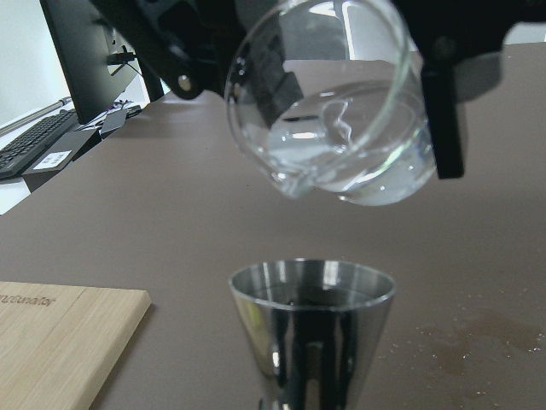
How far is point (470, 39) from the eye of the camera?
9.5 cm

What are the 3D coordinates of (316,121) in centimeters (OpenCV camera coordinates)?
(1.2, -2.5, 11.4)

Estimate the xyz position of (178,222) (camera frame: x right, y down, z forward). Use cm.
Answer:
(-11.8, 1.9, 49.4)

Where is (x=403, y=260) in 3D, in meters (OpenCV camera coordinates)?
(0.127, 0.052, 0.388)

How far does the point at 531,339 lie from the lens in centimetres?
29.6

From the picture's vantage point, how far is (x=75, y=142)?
0.92 m

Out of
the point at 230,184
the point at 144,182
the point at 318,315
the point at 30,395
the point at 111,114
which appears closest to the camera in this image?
the point at 318,315

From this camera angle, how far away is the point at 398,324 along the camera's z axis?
0.32 metres

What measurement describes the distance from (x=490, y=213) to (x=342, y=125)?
39.4 centimetres

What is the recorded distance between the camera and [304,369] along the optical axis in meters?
0.10

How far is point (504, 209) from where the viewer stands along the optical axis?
0.44 m

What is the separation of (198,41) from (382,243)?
0.33m

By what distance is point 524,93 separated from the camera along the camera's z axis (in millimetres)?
742

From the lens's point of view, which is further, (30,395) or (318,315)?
(30,395)

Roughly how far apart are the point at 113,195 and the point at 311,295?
51.2 cm

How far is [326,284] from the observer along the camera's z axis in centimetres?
13.1

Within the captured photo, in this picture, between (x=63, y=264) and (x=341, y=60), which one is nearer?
(x=341, y=60)

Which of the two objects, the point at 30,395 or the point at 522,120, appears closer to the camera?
the point at 30,395

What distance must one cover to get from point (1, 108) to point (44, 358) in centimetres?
219.7

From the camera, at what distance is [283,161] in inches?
4.59

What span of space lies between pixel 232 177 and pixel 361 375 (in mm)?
489

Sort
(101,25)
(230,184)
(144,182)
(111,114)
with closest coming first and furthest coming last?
(230,184) < (144,182) < (101,25) < (111,114)

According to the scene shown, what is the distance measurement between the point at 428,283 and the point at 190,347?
216mm
